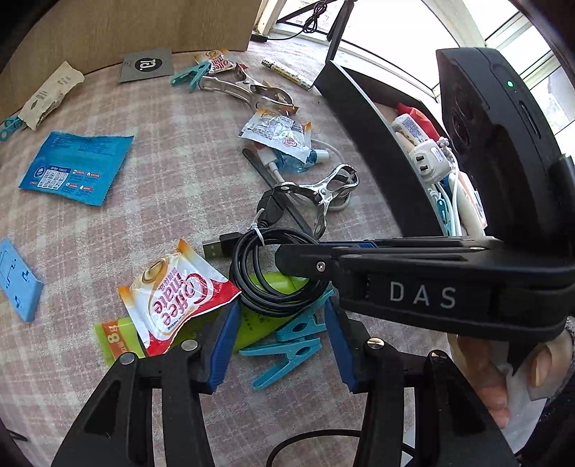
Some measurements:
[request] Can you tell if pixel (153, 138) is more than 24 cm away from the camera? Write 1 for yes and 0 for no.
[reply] 0
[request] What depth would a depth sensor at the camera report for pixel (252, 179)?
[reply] Roughly 17.0 cm.
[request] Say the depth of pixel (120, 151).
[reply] Roughly 12.9 cm.
